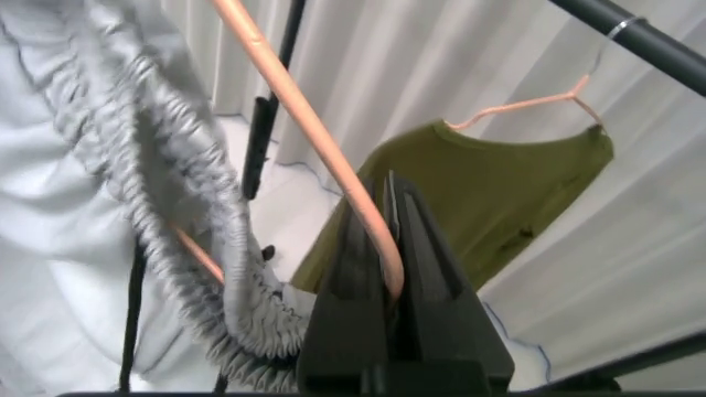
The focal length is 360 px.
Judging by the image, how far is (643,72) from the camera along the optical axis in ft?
2.612

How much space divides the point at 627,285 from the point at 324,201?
43.03 inches

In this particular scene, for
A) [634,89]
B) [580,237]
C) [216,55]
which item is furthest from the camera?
[216,55]

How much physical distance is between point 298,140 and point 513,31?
0.892 m

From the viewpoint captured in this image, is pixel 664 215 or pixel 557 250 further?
pixel 557 250

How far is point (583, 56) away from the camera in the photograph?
2.795ft

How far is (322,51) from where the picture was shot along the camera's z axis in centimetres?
123.1

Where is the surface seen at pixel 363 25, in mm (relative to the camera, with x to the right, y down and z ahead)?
(44, -556, 1138)

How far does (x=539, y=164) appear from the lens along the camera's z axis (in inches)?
19.65

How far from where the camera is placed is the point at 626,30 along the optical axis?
341 mm

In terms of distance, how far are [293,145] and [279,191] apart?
21.0cm

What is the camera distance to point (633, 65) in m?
0.797

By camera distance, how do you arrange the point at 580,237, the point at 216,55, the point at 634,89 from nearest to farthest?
the point at 634,89, the point at 580,237, the point at 216,55

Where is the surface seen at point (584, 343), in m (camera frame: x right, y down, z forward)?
(0.852, 0.527, 1.269)

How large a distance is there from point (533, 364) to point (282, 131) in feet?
4.472

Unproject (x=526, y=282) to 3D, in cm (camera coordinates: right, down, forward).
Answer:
(64.8, 30.9, 129.0)

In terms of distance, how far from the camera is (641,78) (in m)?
0.807

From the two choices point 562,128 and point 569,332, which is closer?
point 562,128

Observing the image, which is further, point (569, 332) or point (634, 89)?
point (569, 332)

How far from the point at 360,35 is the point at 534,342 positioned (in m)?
1.343

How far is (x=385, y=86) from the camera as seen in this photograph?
1193 millimetres

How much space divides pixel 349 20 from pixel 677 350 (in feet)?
3.704

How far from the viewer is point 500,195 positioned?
0.527 metres
